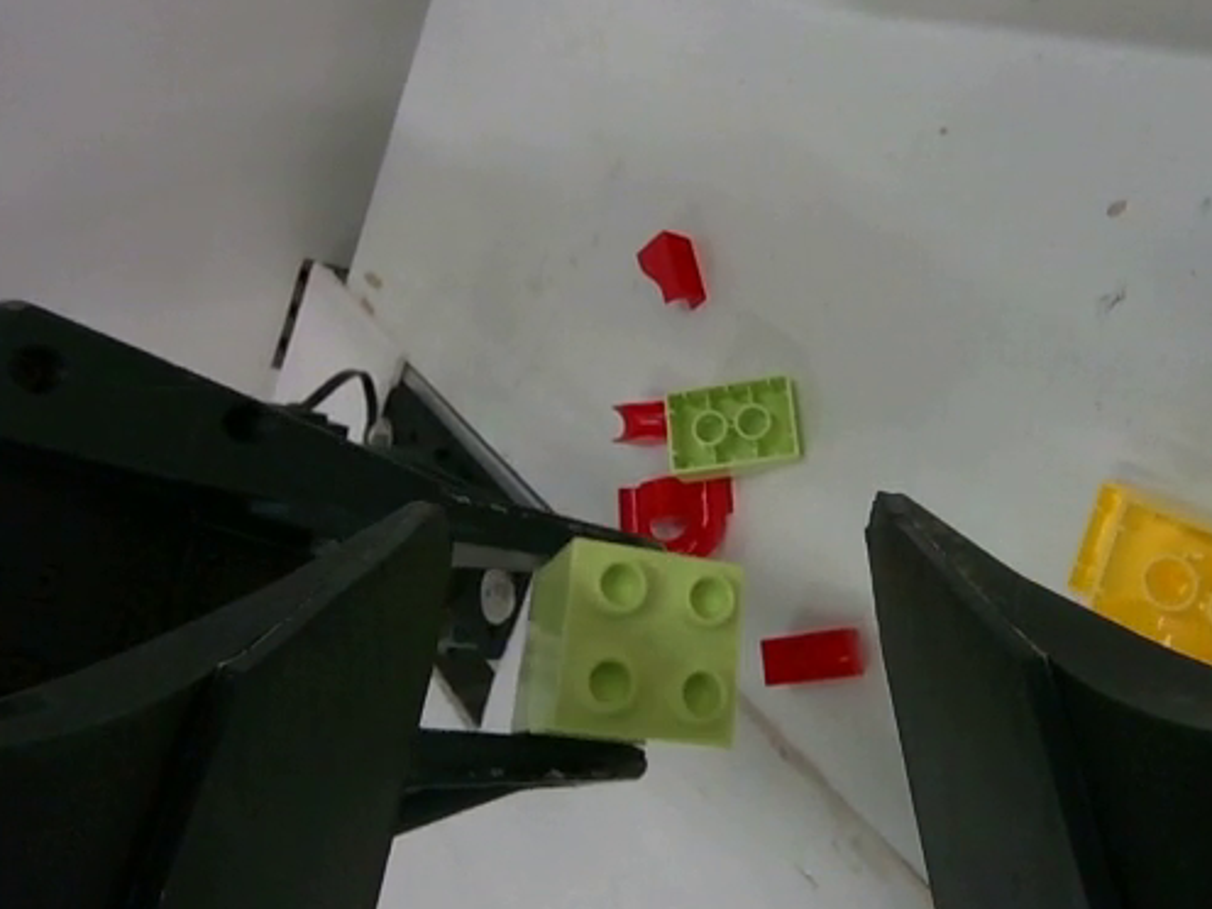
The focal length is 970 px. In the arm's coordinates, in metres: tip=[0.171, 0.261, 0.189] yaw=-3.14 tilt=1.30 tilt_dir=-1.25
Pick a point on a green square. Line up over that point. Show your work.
Green square: pixel (634, 629)
Spot straight below the gripper: (1084, 572)
Error right in the picture ≈ -0.021 m
Error up in the picture ≈ -0.016 m
Picture right, in the arm's axes = (cos(yaw), sin(yaw)) = (cos(-3.14), sin(-3.14)) = (-1.000, -0.002)
Picture up, in the arm's axes = (-sin(yaw), cos(yaw)) = (0.002, -1.000)
Move = error right * picture right + error up * picture up = -0.021 * (-1.000, -0.002) + (-0.016) * (0.002, -1.000) = (0.021, 0.016) m
New position = tip + move = (0.171, 0.261) + (0.021, 0.016) = (0.192, 0.277) m
Length of the move = sqrt(0.021^2 + 0.016^2) = 0.026 m
Lined up to begin with (within 0.02 m)? 0.026 >= 0.02, so no
